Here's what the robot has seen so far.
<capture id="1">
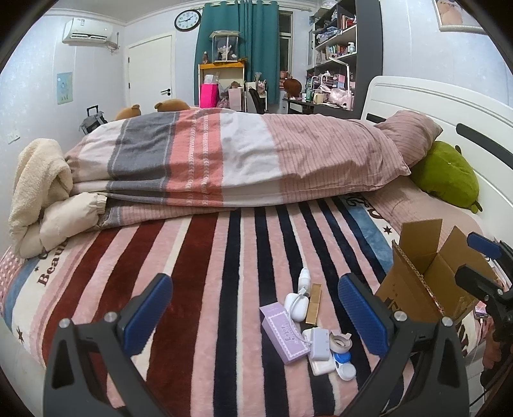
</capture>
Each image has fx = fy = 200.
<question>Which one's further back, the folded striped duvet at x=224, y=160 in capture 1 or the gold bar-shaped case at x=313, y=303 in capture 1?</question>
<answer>The folded striped duvet is deeper.</answer>
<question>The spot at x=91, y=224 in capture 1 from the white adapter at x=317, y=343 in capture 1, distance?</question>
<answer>roughly 0.611 metres</answer>
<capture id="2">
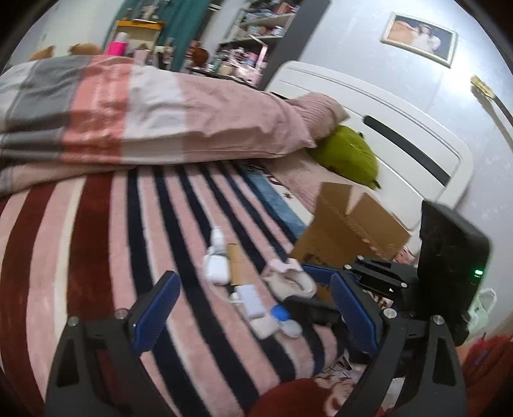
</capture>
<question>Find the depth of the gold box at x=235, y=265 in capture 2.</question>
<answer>I'd say 0.319 metres.</answer>
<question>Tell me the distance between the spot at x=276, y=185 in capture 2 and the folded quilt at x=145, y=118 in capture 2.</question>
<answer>Approximately 0.456 metres.</answer>
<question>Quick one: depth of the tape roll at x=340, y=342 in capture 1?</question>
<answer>Estimated at 0.246 metres.</answer>
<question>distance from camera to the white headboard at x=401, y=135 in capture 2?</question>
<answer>Estimated at 0.669 metres.</answer>
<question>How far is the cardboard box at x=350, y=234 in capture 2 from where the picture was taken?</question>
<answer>0.256 metres from the camera.</answer>
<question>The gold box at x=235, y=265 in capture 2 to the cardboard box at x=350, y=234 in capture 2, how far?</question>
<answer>I'd say 0.186 metres.</answer>
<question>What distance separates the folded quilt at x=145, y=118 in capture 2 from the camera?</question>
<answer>0.377 metres, roughly.</answer>
